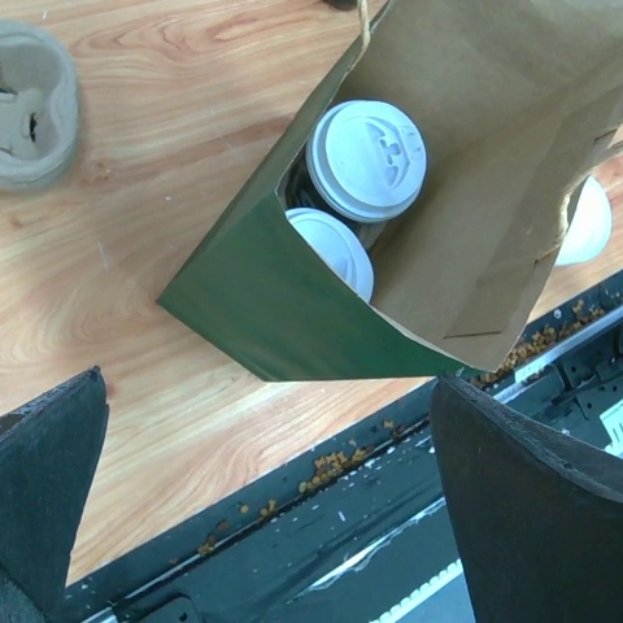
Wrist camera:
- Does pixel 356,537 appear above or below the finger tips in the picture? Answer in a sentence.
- In the picture, pixel 356,537 is below the finger tips.
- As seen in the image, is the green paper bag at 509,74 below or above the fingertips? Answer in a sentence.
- The green paper bag at 509,74 appears above the fingertips in the image.
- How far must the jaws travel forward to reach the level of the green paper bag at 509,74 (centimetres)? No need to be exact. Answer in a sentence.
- The fingertips would draw even with the green paper bag at 509,74 after a forward move of 25 centimetres.
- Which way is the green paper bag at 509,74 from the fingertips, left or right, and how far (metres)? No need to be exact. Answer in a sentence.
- Measured left/right from the fingertips, the green paper bag at 509,74 sits 0.14 metres to the right.
